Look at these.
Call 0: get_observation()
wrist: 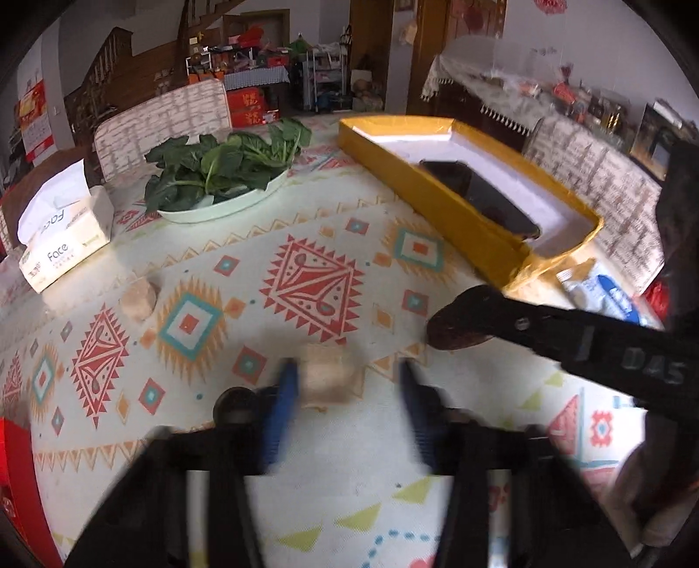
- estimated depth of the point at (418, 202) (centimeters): 23.6
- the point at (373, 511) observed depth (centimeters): 9.8
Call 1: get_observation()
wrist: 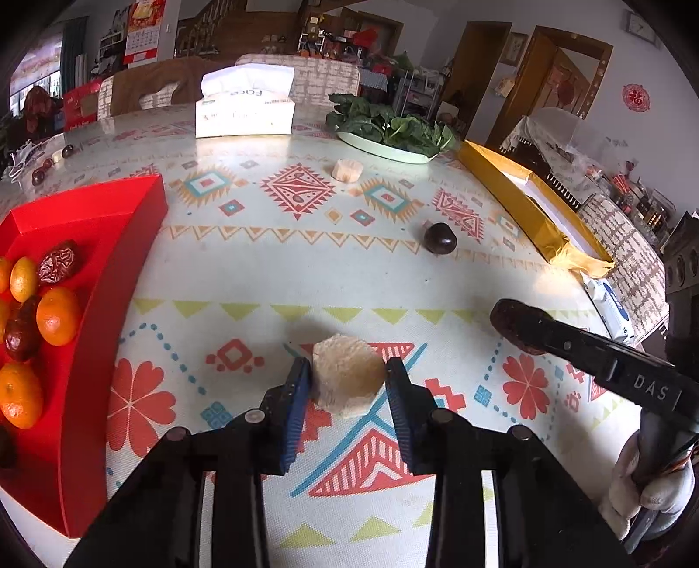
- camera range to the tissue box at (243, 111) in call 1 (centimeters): 27.9
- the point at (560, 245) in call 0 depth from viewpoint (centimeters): 23.1
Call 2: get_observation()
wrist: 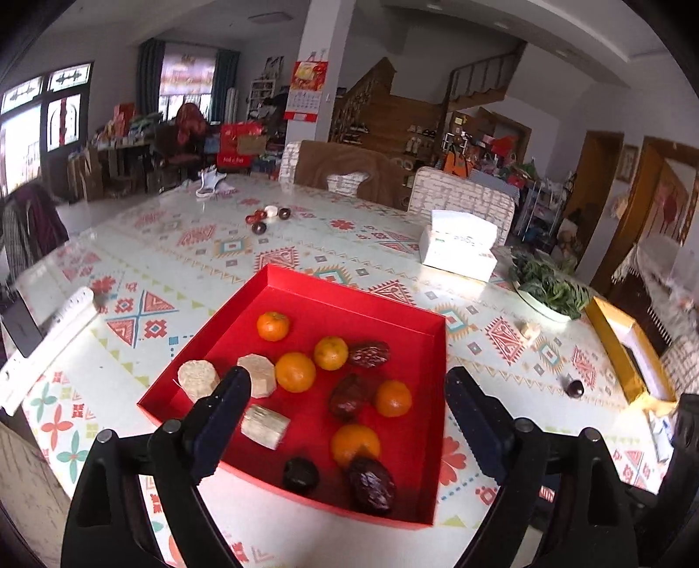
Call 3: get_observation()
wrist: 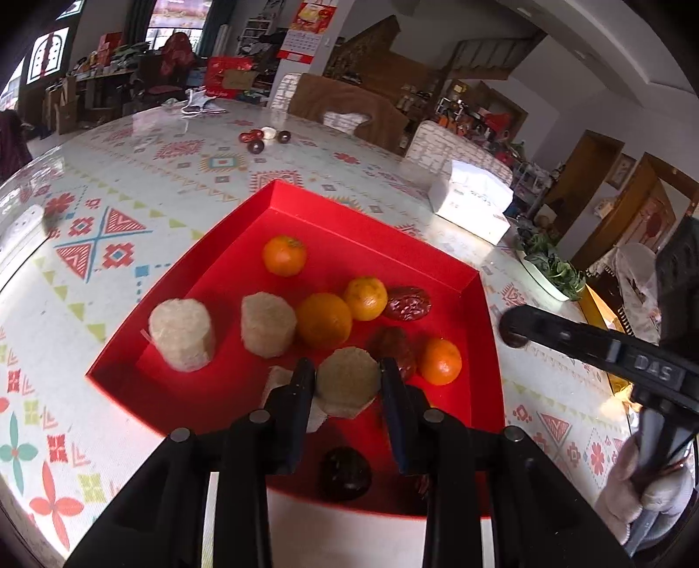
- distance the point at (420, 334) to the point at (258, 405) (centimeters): 14.1
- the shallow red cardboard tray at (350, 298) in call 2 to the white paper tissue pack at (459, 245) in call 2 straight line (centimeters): 24.9
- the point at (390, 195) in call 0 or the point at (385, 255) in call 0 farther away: point at (390, 195) in call 0
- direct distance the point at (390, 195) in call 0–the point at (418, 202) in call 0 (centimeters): 4.1
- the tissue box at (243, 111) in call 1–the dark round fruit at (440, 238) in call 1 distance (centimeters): 30.1
